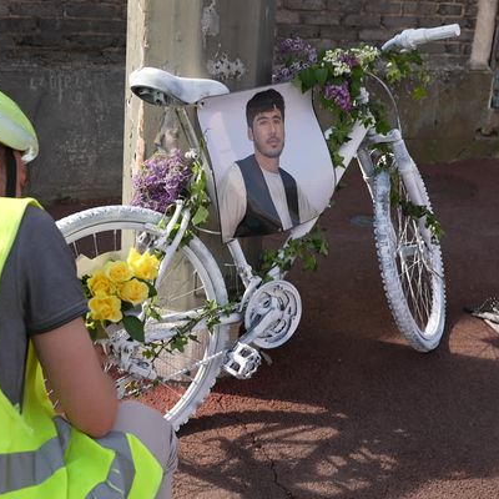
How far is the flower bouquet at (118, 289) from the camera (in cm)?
230.3
